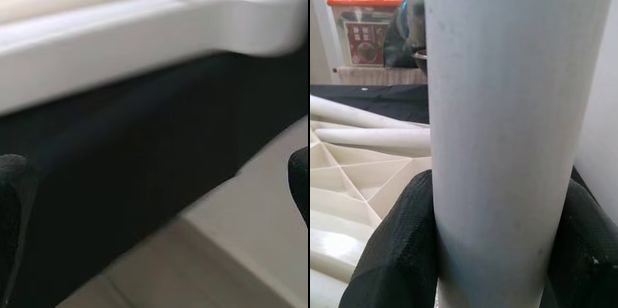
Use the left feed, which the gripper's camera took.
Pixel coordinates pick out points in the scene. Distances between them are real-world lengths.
- The point at x=64, y=129 from the point at x=5, y=39, distance?
- 5.7 cm
- What's the spatial distance between the point at x=102, y=21 and the point at x=267, y=282?
- 80.5 cm
- Compare the depth of the point at x=267, y=282 and the point at x=64, y=129; which is closer to the camera?
- the point at x=64, y=129
- From where this photo was taken, how far away is the point at x=102, y=21?
- 21.8 cm
- How far does the camera sit from the point at x=204, y=99?
- 26.5 cm
- I want to know how far the point at x=115, y=110 is from the camera.
- 23.4 cm
- What depth does the camera see the point at x=5, y=39 at?
- 20.6 cm
